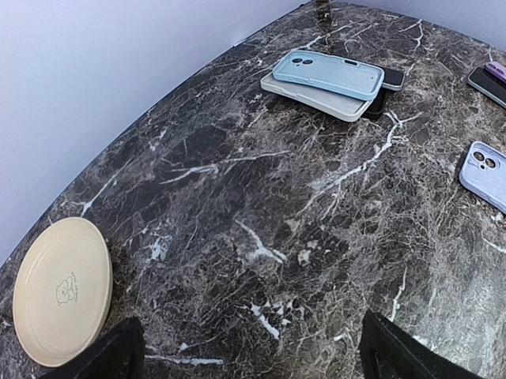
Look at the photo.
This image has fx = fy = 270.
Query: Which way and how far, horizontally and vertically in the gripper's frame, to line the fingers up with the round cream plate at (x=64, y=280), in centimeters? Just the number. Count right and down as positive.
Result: (-24.3, 13.9)
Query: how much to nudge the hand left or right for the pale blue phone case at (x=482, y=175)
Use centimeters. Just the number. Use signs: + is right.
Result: 26.7
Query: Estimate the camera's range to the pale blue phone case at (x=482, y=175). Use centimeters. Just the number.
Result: 22.9
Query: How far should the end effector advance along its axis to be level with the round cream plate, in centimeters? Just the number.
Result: 15.2
